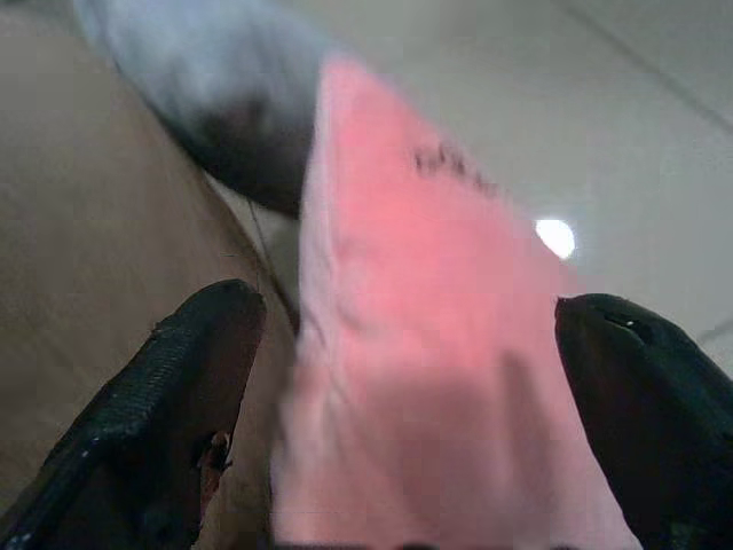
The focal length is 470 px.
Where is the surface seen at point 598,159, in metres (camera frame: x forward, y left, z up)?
(0.568, -0.275, 0.137)

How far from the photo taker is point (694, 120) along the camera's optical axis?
0.562m

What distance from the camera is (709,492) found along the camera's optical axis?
6.6 centimetres

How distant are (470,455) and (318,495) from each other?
0.044 meters

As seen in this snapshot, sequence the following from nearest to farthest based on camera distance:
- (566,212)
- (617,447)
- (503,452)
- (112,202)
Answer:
(617,447) → (503,452) → (112,202) → (566,212)

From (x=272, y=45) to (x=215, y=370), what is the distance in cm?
24.4

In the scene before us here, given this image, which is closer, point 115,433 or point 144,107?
point 115,433

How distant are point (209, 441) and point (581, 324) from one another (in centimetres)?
7.4

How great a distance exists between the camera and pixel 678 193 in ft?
1.714

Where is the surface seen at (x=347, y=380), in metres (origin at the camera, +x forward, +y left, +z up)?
(0.137, 0.007, -0.032)

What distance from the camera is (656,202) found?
523mm

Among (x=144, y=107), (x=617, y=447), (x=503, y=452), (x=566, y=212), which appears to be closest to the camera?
(x=617, y=447)

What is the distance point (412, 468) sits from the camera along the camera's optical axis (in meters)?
0.127

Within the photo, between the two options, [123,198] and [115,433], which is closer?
[115,433]

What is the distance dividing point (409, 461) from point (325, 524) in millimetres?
27

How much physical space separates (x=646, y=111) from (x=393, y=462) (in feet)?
2.046

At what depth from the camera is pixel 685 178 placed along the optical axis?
1.736ft

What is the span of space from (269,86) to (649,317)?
245 millimetres

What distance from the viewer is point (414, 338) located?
0.482 ft

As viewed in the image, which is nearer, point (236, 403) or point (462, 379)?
point (236, 403)

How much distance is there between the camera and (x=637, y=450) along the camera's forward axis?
0.077 meters

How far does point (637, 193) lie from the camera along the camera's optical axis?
0.535m

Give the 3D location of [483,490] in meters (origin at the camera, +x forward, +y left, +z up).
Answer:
(0.133, -0.032, -0.062)
